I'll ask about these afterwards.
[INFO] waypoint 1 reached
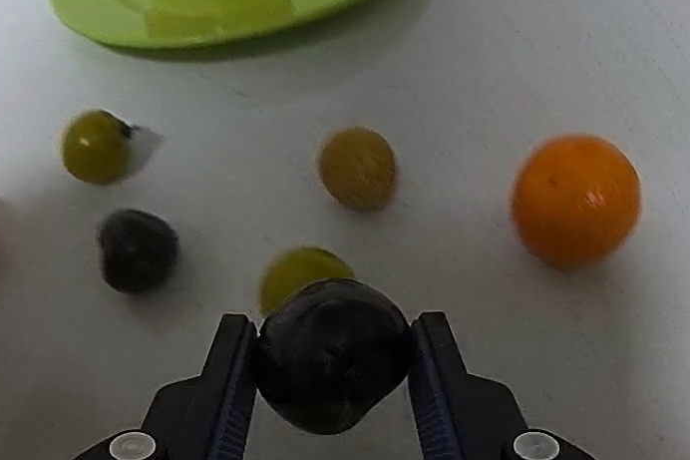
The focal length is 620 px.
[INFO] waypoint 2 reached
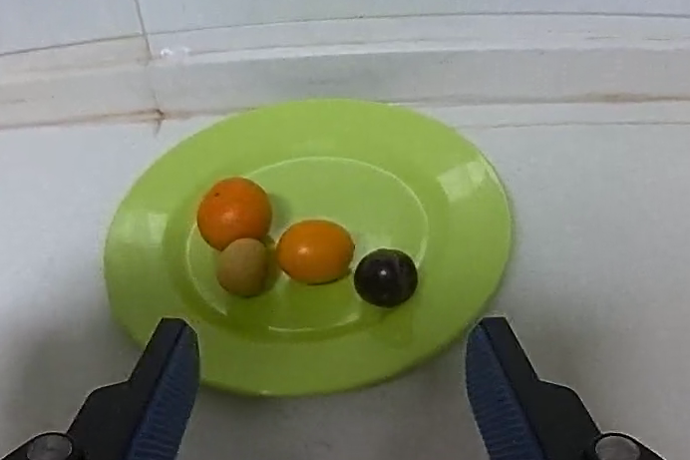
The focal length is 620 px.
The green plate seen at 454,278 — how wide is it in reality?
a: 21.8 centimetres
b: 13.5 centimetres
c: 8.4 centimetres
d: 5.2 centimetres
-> a
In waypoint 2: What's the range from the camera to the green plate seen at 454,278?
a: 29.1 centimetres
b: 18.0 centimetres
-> a
